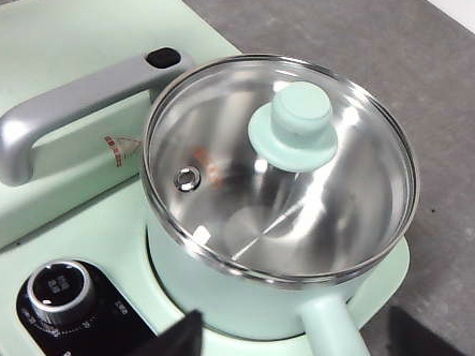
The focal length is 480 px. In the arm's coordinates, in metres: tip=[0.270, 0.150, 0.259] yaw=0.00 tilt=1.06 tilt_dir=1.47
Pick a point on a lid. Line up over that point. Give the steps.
Lid: at (277, 162)
Going straight down, the gripper lands: below the image
Error right in the image ≈ 0.001 m
Error up in the image ≈ 0.120 m
Image right, in the arm's axes = (cos(yaw), sin(yaw)) = (cos(0.00), sin(0.00)) = (1.000, 0.000)
Image up, in the arm's axes = (-sin(yaw), cos(yaw)) = (0.000, 1.000)
Move = error right × image right + error up × image up = 0.001 × (1.000, 0.000) + 0.120 × (0.000, 1.000) = (0.001, 0.120) m
New position = tip + move = (0.270, 0.150) + (0.001, 0.120) = (0.271, 0.270) m
Distance to move = √(0.001² + 0.120²) = 0.120 m
Lined up already (within 0.02 m)? 0.120 ≥ 0.02, so no
